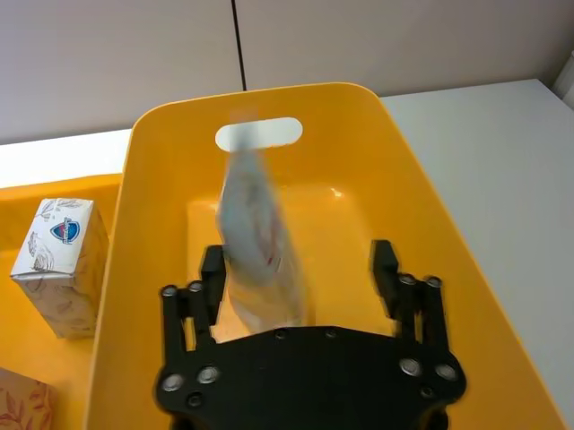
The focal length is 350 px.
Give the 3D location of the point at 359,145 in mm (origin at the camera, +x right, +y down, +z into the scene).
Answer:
(64, -61, 316)

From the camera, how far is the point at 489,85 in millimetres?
463

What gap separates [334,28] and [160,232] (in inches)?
11.04

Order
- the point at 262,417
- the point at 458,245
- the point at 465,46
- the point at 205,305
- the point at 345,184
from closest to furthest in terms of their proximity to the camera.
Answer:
1. the point at 262,417
2. the point at 205,305
3. the point at 458,245
4. the point at 345,184
5. the point at 465,46

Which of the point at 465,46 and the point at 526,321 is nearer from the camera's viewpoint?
the point at 526,321

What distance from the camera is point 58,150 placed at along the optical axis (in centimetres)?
41.7

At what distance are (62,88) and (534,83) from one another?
0.58 meters

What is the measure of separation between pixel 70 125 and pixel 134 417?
374 millimetres

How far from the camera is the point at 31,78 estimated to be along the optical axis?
1.221 feet

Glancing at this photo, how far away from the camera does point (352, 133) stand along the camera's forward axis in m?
0.32

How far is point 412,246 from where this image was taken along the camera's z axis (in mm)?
258

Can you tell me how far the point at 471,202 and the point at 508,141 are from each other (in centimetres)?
10.8

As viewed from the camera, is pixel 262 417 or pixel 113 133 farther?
pixel 113 133

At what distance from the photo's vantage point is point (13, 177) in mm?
389

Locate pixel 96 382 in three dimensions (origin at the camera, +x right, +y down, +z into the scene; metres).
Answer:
(-0.087, 0.076, 0.158)

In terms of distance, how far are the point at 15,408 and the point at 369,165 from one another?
0.31 m

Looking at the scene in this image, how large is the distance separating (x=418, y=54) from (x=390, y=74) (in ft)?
0.12

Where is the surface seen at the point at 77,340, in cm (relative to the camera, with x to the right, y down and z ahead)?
(-16.8, 10.1, 27.8)

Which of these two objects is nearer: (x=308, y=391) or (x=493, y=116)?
(x=308, y=391)

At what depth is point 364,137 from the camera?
30.6 centimetres

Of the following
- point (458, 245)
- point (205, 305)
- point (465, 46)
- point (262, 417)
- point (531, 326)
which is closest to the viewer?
point (262, 417)

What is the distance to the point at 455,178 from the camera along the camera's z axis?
1.223 ft

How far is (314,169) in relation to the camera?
1.175ft
